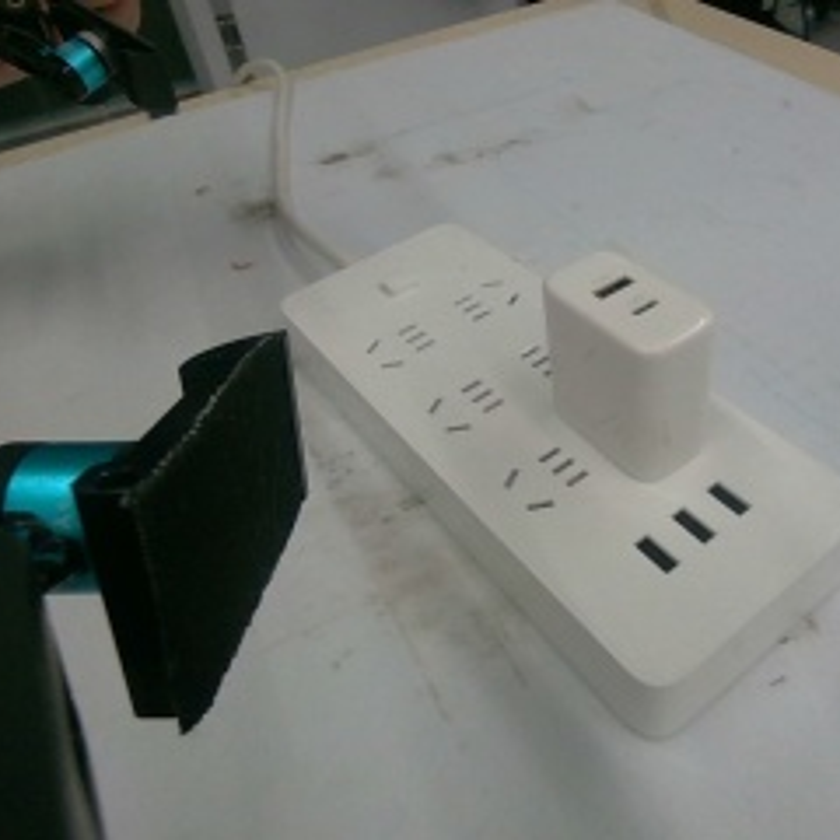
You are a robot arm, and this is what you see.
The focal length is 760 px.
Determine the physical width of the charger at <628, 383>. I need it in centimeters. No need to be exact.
5
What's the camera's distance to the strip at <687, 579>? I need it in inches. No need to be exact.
8
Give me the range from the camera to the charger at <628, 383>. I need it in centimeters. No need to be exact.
20
